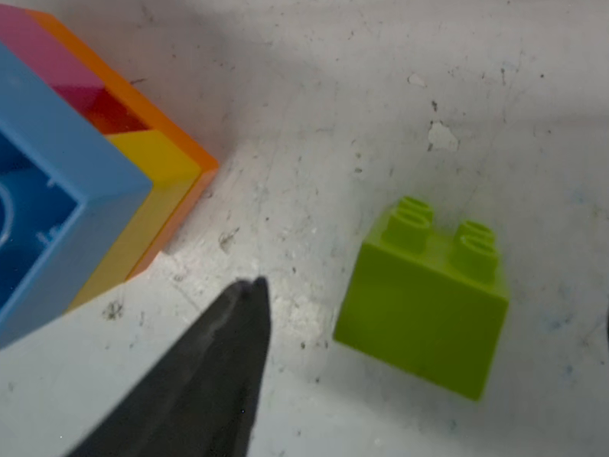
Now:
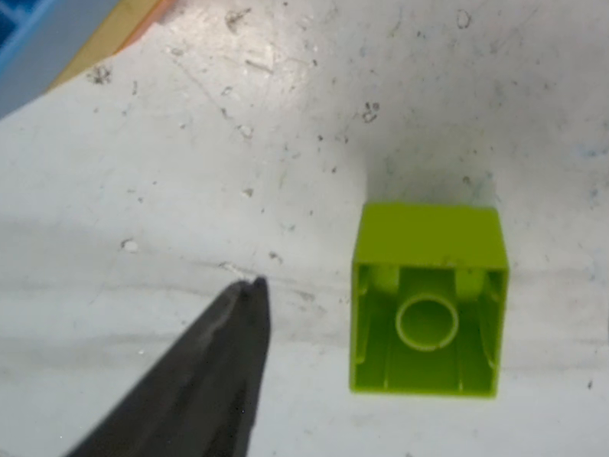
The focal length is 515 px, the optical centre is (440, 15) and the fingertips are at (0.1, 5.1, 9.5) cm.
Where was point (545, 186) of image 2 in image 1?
[520, 367]
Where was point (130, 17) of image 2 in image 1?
[137, 243]
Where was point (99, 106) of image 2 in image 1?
[110, 342]
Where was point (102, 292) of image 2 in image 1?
out of view
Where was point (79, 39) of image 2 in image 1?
[94, 259]
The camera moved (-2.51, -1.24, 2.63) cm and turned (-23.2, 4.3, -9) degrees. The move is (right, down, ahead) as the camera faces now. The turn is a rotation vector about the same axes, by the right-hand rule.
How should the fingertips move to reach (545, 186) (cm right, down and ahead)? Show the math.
Same point in image 1: (520, 367)
Lens distortion: small
With the camera's turn undone = (520, 367) rotated by (23.2, -4.3, 9) degrees = (439, 120)
Parallax in x = 439 - 545 = -106 px
Pixels from centre = 439 - 440 = -1 px
Depth = (focal length * move right - pixels from centre * move ahead) / parallax = (515 * (-2.51) - (-1) * 2.63) / (-106) = (-1292.65 - (-2.63)) / (-106) = -1290.02 / (-106) = 12.2 cm
Right of the camera: about 2.5 cm
Down from the camera: about 3.8 cm
From the fingertips = (right, down, depth) - fingertips = (2.5, 3.8, 12.2) - (0.1, 5.1, 9.5) = (2.4, -1.3, 2.7) cm
Between the fingers? no
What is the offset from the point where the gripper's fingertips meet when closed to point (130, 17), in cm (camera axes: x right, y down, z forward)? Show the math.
Same point in image 1: (137, 243)
Lens distortion: small, but non-square pixels can throw off triangulation
Depth by eye: about 9.0 cm
Right of the camera = (x - centre x) * depth / focal length = (130 - 440) * 9.0 / 515 = -5.4 cm
Down from the camera = (y - centre y) * depth / focal length = (17 - 15) * 9.0 / 515 = 0.0 cm
From the fingertips = (right, down, depth) - fingertips = (-5.4, 0.0, 9.0) - (0.1, 5.1, 9.5) = (-5.5, -5.1, -0.5) cm
Between the fingers? no
